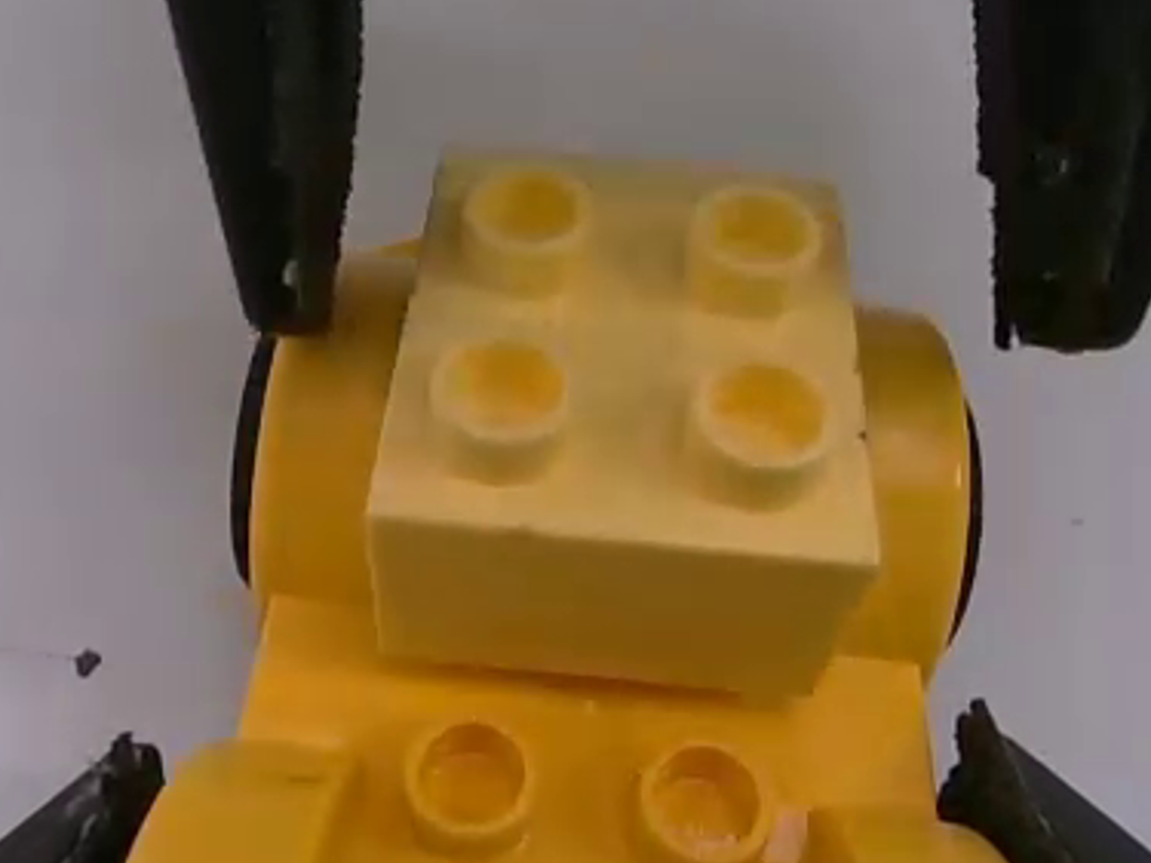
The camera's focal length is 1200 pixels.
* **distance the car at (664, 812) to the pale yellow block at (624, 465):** 0.026 metres
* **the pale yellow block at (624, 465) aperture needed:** 0.033 metres
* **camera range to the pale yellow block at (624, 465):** 0.080 metres
